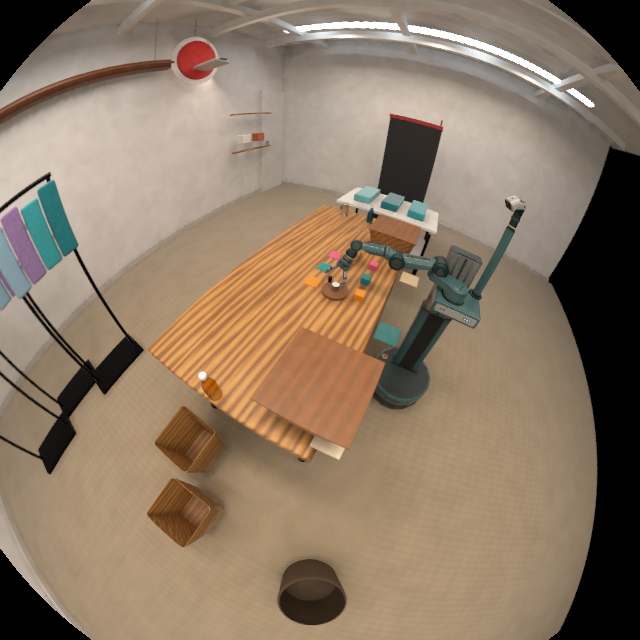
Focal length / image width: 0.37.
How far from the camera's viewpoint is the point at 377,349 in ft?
7.527

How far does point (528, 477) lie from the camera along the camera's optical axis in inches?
51.63

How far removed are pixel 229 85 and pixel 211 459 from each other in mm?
5621

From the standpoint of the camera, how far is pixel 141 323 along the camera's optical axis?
2258 millimetres

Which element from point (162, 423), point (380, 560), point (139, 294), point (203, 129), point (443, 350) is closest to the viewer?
point (380, 560)

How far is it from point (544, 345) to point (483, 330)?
4.499ft

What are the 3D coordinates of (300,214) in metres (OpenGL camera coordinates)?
(-0.378, 2.047, -4.279)

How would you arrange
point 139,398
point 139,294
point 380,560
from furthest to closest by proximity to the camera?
point 139,294
point 139,398
point 380,560

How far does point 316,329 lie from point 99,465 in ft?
7.604

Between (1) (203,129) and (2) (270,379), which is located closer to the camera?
(2) (270,379)

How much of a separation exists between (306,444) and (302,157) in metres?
6.176

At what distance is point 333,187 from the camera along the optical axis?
206.60 inches

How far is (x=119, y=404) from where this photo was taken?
159.5cm

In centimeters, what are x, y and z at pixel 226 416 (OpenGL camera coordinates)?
(-76.5, -78.9, -172.5)

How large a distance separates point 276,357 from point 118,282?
3432 mm

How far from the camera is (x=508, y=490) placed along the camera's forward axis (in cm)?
127.3

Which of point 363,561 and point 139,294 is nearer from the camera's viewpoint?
point 363,561

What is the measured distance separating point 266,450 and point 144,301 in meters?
2.424

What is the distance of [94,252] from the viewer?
87.47 inches

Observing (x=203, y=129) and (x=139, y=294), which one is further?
(x=203, y=129)

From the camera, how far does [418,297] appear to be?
288.1 centimetres

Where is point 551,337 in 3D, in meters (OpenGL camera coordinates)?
(3.883, -0.294, -2.613)

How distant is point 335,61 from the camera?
2879mm
